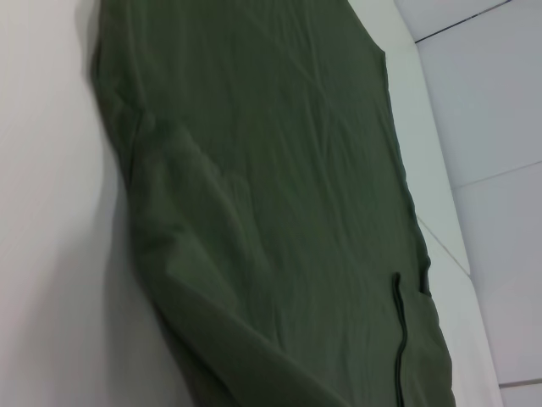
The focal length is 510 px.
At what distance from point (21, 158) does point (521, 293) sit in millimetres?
910

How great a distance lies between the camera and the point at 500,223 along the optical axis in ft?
3.181

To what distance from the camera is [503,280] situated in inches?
36.71

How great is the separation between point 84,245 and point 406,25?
1100mm

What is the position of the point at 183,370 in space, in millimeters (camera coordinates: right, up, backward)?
(-36, -73, -231)

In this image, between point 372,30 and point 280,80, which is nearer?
point 280,80

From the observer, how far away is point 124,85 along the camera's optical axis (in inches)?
9.88

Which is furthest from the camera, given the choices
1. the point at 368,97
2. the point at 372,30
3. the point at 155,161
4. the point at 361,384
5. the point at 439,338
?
the point at 372,30

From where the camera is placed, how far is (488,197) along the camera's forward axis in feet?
3.278

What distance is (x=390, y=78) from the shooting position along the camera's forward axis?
0.832 m

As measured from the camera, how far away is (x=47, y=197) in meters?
0.196

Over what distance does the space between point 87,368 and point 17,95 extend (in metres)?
0.106

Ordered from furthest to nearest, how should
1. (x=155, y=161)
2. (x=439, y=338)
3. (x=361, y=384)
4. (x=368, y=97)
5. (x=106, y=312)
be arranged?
(x=368, y=97)
(x=439, y=338)
(x=361, y=384)
(x=155, y=161)
(x=106, y=312)

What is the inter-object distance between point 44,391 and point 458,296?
74.1cm

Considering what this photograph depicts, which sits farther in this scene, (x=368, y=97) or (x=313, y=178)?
(x=368, y=97)

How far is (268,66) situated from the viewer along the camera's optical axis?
411 mm

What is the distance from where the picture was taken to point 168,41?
0.956 feet

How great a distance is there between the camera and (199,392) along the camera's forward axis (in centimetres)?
23.4

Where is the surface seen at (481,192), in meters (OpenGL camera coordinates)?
(0.420, 0.027, -1.010)

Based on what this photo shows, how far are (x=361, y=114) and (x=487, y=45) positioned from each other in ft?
2.184

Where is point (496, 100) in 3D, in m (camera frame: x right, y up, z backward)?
(0.469, 0.216, -1.056)

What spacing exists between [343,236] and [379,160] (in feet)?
0.666

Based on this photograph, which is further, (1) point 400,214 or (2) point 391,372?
(1) point 400,214
